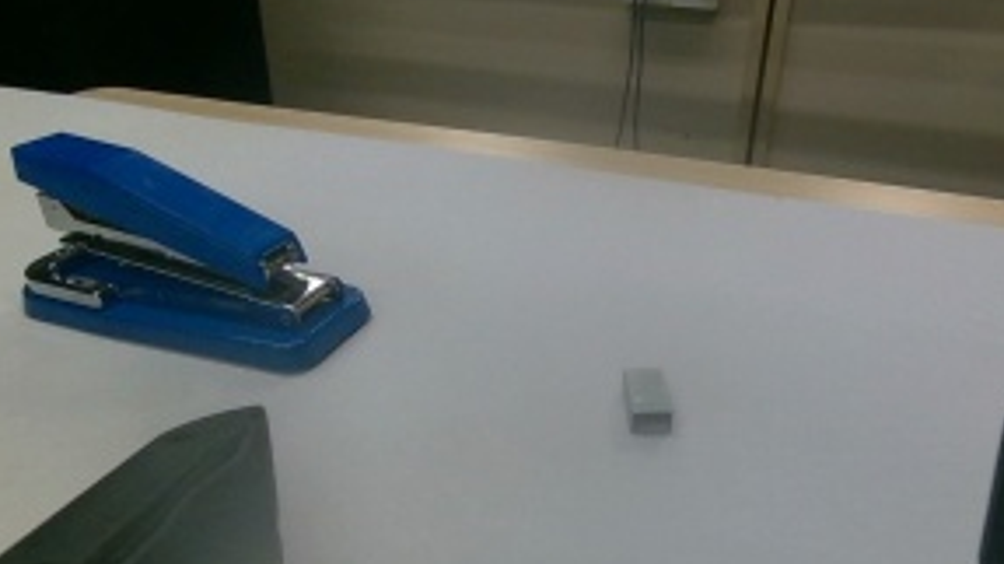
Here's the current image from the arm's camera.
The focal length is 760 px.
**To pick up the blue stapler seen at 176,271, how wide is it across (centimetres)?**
Maybe 5.9cm.

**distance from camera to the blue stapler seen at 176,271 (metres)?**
Around 0.274m.

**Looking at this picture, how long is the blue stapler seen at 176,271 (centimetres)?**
Looks like 13.0cm.

